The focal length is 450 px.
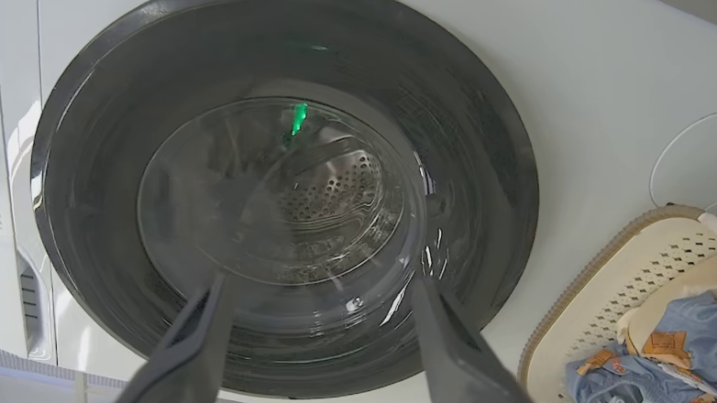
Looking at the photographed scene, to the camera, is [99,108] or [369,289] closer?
[99,108]

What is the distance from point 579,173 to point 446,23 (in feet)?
0.66

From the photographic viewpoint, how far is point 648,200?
0.48 metres

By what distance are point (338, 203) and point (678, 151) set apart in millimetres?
330

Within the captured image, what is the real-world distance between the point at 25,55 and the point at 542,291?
56.7 cm

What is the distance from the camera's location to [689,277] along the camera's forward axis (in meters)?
0.46

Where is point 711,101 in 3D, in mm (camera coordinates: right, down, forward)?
(315, -90, 430)

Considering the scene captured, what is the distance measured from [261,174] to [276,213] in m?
0.05

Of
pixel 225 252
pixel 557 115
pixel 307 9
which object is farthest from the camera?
pixel 225 252

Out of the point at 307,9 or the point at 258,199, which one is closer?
the point at 307,9

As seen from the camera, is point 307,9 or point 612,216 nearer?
point 307,9

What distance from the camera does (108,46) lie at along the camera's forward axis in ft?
1.02

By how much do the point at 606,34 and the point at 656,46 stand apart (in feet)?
0.16

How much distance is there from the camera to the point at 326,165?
46.8 centimetres

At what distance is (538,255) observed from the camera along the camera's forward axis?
1.658 ft

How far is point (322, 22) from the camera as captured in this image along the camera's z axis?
317mm

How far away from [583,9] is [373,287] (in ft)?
1.10

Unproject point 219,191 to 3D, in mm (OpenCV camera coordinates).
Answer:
(-148, -10, 465)

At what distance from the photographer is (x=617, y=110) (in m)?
0.42

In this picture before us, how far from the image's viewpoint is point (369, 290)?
0.53 m

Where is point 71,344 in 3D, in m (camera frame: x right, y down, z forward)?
(-0.356, 0.179, 0.514)

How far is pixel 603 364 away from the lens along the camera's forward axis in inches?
20.08

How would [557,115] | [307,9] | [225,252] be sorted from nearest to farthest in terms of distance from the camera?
[307,9], [557,115], [225,252]
